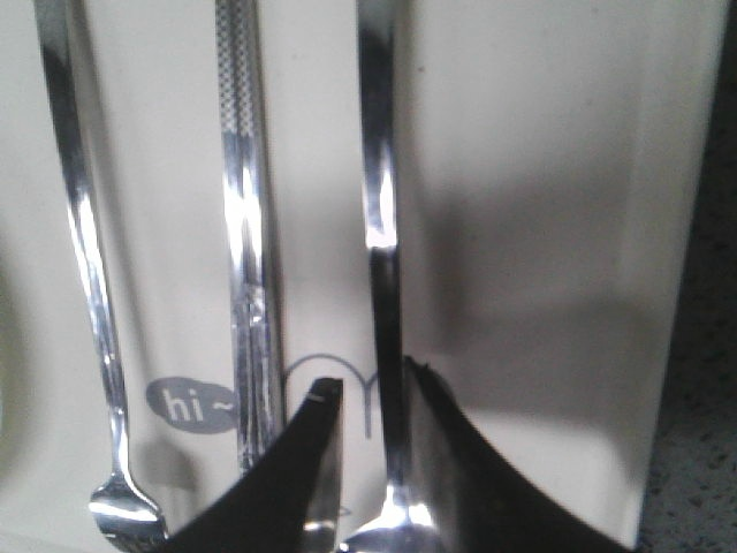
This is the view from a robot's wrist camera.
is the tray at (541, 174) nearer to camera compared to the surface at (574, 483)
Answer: Yes.
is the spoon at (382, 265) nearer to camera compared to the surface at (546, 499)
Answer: No.
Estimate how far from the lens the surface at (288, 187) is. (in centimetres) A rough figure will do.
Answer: 13 centimetres.
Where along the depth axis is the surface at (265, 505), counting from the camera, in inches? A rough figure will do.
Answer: 3 inches.
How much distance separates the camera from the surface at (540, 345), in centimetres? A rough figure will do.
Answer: 13 centimetres.
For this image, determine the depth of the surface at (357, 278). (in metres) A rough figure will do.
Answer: 0.13 metres.
